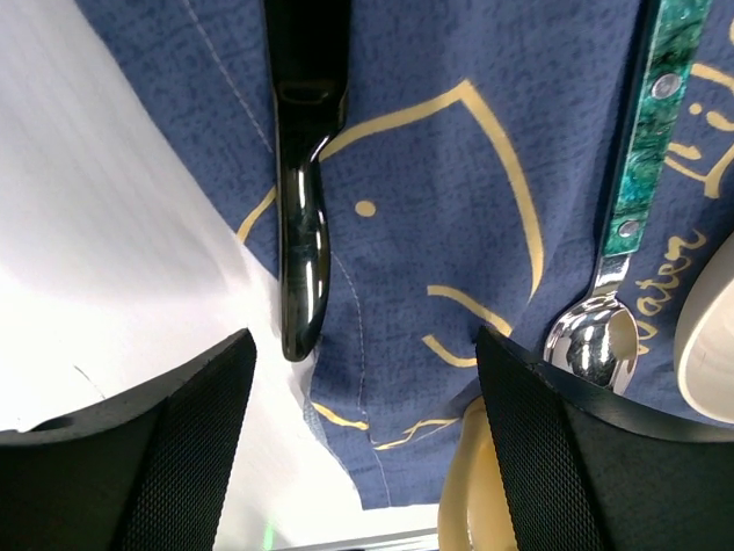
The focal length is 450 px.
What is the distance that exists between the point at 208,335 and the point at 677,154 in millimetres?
176

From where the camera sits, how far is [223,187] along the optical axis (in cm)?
12.8

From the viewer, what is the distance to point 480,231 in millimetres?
136

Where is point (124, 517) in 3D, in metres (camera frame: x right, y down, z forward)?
(-0.038, 0.038, 0.070)

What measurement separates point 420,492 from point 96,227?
26.7 centimetres

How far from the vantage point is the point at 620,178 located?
0.14 meters

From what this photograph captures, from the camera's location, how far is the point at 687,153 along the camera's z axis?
0.14m

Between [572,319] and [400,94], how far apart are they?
125mm

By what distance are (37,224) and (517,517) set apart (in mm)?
156

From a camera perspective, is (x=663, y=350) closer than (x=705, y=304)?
No

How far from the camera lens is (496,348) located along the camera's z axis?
0.12 m

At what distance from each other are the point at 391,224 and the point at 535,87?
0.06 meters

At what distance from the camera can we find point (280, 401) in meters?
0.23

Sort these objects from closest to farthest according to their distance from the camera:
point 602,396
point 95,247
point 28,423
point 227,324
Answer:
point 602,396 < point 95,247 < point 227,324 < point 28,423

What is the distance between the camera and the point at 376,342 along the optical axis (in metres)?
0.17

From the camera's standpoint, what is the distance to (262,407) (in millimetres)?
227

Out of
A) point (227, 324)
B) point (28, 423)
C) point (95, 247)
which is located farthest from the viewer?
point (28, 423)

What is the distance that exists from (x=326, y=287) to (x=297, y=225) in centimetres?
3.0

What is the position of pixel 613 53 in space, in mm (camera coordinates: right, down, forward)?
(59, -53, 107)

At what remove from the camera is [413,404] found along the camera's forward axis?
0.569 ft

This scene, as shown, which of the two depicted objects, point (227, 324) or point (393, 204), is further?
point (227, 324)

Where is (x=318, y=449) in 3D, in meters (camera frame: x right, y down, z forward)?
(-0.029, 0.104, 0.269)

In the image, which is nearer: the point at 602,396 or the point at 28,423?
the point at 602,396
